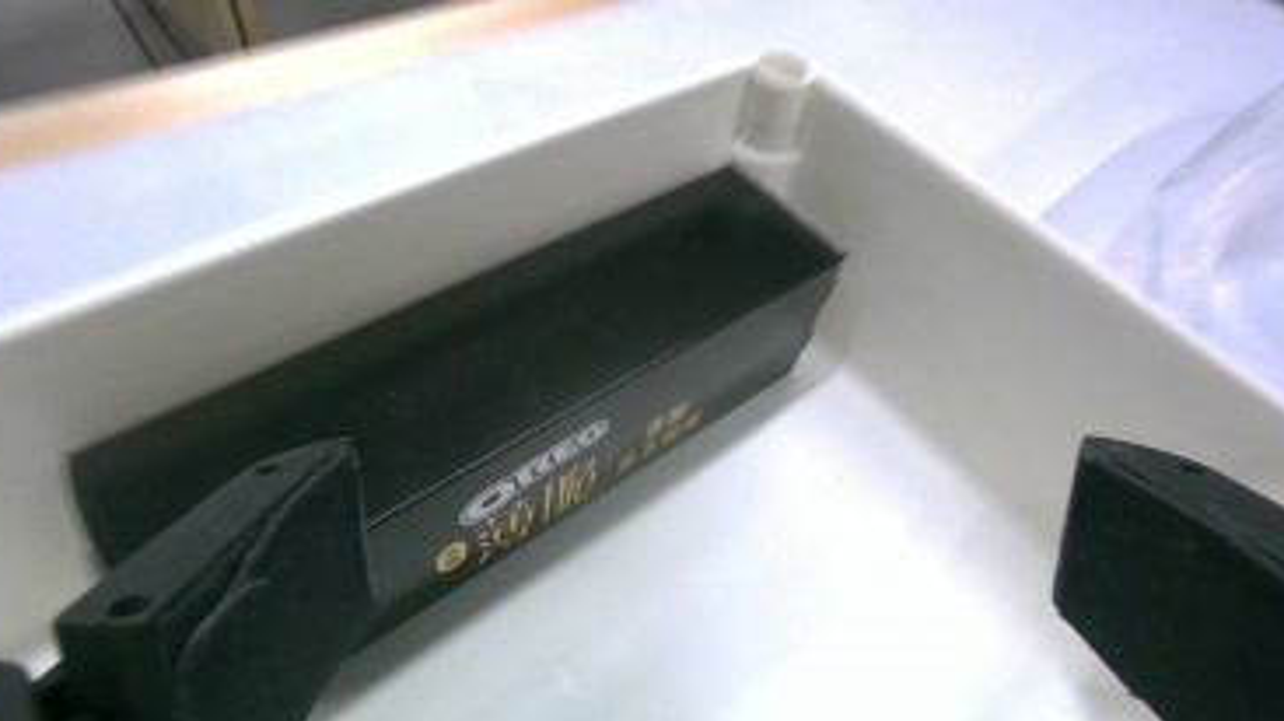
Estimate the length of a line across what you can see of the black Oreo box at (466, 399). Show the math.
Real size ≈ 7.3 cm
Endpoints: (421, 298), (532, 547)
Apparent size = √((532 - 421)² + (547 - 298)²) = 273 px
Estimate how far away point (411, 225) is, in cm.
17.5
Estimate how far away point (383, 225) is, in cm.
17.0
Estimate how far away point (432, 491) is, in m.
0.158
